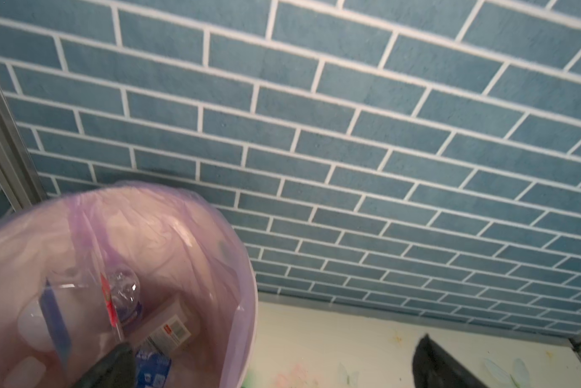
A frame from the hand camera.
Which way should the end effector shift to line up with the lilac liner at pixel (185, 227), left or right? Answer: left
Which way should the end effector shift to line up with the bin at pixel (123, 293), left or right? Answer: left
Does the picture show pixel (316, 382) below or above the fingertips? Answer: below
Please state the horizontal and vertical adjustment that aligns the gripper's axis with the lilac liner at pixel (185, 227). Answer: left by 10.5 cm; down by 11.2 cm
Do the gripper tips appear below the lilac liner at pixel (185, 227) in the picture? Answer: yes
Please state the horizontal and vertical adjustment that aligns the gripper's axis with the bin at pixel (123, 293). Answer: left by 19.3 cm; down by 19.5 cm
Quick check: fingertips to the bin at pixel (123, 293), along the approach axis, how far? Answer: 21.9 cm
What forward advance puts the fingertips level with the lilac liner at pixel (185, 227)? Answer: 23.7 cm
